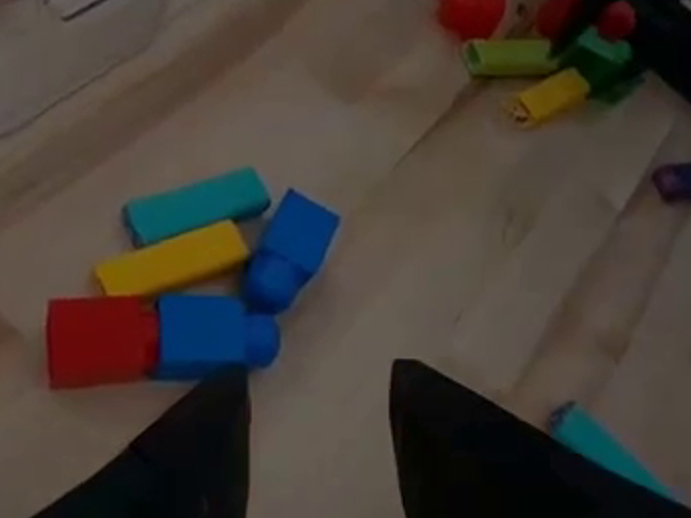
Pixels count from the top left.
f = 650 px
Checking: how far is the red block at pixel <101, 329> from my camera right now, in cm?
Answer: I'd say 27.8 centimeters.
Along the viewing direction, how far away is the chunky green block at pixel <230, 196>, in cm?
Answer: Estimated at 34.4 centimeters.
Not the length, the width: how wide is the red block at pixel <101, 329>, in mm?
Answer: Close to 46 millimeters.
